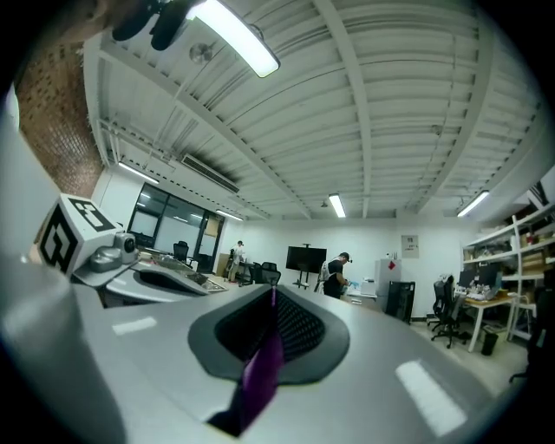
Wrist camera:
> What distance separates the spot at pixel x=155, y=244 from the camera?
3.37 metres
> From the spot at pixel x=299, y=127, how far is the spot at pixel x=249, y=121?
0.80 metres
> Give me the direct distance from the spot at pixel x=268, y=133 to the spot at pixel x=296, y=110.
0.59 metres
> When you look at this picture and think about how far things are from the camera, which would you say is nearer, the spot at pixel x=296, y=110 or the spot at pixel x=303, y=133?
The spot at pixel x=296, y=110
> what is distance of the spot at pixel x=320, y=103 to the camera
1.47 metres
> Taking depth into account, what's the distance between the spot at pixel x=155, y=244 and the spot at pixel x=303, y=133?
5.25 metres
